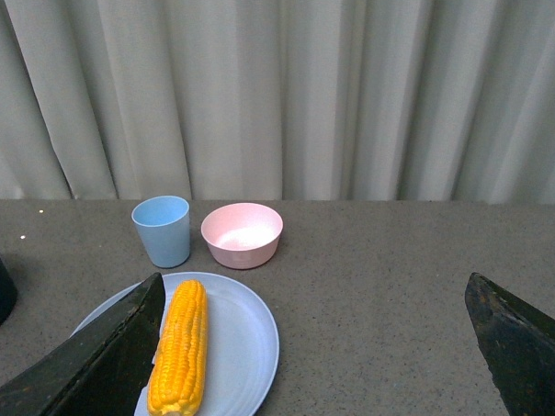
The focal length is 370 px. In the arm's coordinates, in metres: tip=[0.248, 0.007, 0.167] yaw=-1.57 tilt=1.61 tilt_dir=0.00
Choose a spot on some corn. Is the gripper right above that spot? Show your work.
Corn: pixel (176, 383)
Spot straight below the gripper: below the image
Offset right in the image ≈ -0.102 m
Offset up in the image ≈ 0.127 m
Image right, in the arm's axes = (cos(yaw), sin(yaw)) = (cos(-1.57), sin(-1.57)) = (0.001, -1.000)
Image up, in the arm's axes = (-sin(yaw), cos(yaw)) = (1.000, 0.001)
Move = offset right * image right + offset up * image up = -0.102 * (0.001, -1.000) + 0.127 * (1.000, 0.001) = (0.127, 0.102) m
Target = tip + move = (0.248, 0.007) + (0.127, 0.102) = (0.375, 0.109) m
Length of the move = sqrt(0.127^2 + 0.102^2) = 0.163 m
Lined up (within 0.02 m)? 0.163 >= 0.02, so no
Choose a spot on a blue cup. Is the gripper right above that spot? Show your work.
Blue cup: pixel (164, 241)
Spot straight below the gripper: below the image
Offset right in the image ≈ -0.168 m
Offset up in the image ≈ 0.332 m
Image right, in the arm's axes = (cos(yaw), sin(yaw)) = (cos(-1.57), sin(-1.57)) = (0.001, -1.000)
Image up, in the arm's axes = (-sin(yaw), cos(yaw)) = (1.000, 0.001)
Move = offset right * image right + offset up * image up = -0.168 * (0.001, -1.000) + 0.332 * (1.000, 0.001) = (0.332, 0.168) m
Target = tip + move = (0.248, 0.007) + (0.332, 0.168) = (0.580, 0.175) m
Length of the move = sqrt(0.332^2 + 0.168^2) = 0.372 m
Lined up (within 0.02 m)? 0.372 >= 0.02, so no
